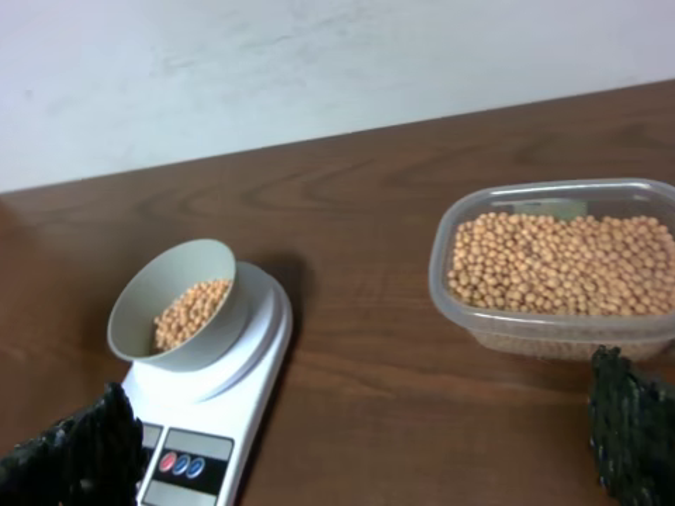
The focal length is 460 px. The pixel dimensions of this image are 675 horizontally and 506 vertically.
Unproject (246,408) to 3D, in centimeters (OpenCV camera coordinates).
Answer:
(-7.0, 12.0, 35.4)

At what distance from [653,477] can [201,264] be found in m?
0.398

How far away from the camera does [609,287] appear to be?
28.2cm

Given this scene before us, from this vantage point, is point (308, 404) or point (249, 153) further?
point (249, 153)

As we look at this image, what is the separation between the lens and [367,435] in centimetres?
32.8

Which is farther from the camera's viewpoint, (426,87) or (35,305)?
(35,305)

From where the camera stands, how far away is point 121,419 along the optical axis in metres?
0.092

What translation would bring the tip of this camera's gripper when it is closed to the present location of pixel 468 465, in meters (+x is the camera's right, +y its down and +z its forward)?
(0.083, 0.102, 0.195)

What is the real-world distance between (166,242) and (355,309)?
309 millimetres

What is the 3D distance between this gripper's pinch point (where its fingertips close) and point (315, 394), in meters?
0.283

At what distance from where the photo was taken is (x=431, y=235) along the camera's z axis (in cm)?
43.3

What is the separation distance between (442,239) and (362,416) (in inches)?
5.65

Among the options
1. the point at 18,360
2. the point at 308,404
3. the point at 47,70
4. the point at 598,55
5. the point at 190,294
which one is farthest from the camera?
the point at 47,70

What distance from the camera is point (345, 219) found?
49.3 cm

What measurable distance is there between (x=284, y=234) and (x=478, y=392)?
28.1cm

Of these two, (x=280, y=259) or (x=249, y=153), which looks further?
(x=249, y=153)

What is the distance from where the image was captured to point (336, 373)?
372mm

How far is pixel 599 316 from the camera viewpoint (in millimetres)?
251

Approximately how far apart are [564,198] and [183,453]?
1.119 ft

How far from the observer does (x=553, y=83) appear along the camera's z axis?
0.490 meters

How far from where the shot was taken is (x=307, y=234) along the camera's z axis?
502mm

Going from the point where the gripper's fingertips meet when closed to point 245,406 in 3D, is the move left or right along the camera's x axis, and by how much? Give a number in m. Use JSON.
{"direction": "left", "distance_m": 0.073}

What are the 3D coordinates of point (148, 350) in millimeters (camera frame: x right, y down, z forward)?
(-161, 83, 393)

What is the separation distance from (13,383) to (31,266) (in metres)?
0.236

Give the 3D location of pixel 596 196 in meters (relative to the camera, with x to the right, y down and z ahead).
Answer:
(0.180, -0.039, 0.310)

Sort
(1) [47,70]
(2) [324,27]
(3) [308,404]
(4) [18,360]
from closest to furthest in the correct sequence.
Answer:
1. (3) [308,404]
2. (2) [324,27]
3. (4) [18,360]
4. (1) [47,70]

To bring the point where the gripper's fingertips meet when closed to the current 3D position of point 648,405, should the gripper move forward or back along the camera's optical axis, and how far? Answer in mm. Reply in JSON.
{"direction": "back", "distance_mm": 21}
